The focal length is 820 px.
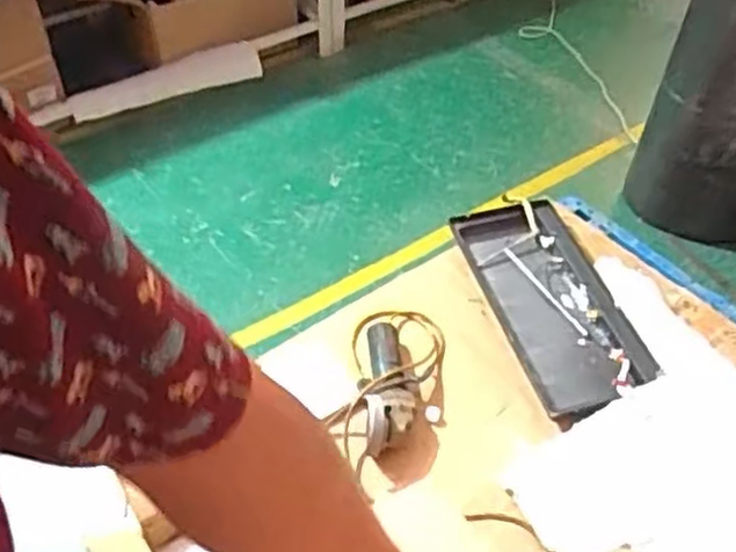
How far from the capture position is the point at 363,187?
7.476 feet

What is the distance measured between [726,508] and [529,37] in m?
1.843

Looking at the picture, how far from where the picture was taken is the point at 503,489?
1455mm

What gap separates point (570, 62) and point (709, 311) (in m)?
1.216

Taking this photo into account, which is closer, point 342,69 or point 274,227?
point 274,227

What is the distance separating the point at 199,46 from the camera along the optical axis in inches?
97.55

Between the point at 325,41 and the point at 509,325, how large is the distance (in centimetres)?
128.3

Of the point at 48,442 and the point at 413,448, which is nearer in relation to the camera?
the point at 48,442

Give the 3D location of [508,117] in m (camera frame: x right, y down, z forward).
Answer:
(0.433, -0.486, 2.543)

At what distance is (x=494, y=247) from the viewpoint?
6.051 ft

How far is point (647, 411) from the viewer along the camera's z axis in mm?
1496

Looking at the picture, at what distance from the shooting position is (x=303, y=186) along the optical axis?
225.0 centimetres

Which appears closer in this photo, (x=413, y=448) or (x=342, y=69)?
(x=413, y=448)

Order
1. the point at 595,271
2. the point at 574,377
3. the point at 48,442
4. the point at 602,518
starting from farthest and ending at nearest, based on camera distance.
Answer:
the point at 595,271, the point at 574,377, the point at 602,518, the point at 48,442

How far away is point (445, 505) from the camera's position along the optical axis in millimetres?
1457

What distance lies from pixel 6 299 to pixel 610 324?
160.3 centimetres

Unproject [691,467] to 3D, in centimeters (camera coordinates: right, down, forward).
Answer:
(57.8, 34.3, 144.7)

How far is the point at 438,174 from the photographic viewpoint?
2.301 metres

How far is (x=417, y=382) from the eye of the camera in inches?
61.64

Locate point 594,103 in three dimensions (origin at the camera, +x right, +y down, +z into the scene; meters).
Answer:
(0.700, -0.532, 2.551)

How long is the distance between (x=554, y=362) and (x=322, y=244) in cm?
71.6

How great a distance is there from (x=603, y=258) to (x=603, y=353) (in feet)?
0.784

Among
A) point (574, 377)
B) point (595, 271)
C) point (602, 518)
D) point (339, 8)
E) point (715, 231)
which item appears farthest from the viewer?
point (339, 8)
